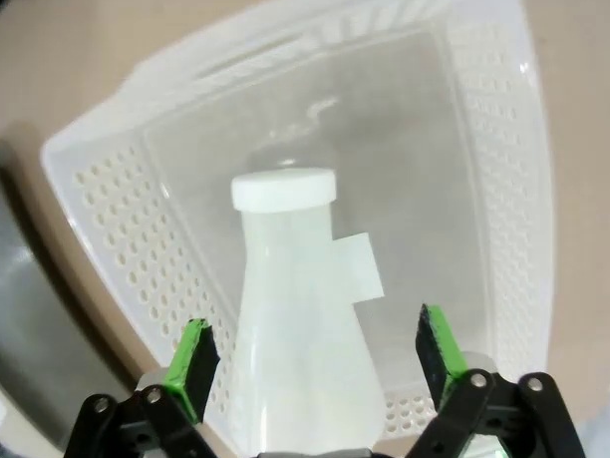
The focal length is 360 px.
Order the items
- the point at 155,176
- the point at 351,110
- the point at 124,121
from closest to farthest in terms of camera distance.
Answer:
the point at 124,121 < the point at 351,110 < the point at 155,176

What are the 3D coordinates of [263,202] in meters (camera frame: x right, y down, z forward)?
(-0.019, -0.012, 0.162)

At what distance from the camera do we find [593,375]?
26.4 cm

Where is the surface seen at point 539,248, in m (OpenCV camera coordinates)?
(0.105, 0.008, 0.139)

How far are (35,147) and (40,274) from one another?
0.118 meters

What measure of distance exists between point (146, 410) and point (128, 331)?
8.96 inches

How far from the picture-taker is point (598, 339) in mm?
242

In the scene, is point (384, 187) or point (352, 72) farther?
point (384, 187)

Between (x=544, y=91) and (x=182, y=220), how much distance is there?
0.781 ft

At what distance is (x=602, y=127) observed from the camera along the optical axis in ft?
0.560

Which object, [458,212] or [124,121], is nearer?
[124,121]

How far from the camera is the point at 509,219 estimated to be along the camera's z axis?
0.169 metres

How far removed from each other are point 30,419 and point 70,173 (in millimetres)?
460

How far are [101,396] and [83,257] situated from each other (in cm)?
20.5

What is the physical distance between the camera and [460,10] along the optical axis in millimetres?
129

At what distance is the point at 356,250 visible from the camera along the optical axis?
22.5 cm

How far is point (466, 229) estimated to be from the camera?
211 mm

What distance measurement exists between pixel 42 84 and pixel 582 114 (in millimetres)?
358

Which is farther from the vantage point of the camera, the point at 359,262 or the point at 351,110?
the point at 359,262

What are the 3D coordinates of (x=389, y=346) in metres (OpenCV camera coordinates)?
(0.063, 0.088, 0.257)

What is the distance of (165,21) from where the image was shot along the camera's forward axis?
0.174 metres

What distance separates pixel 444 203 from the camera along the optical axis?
0.675ft

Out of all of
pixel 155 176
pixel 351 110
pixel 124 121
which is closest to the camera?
pixel 124 121
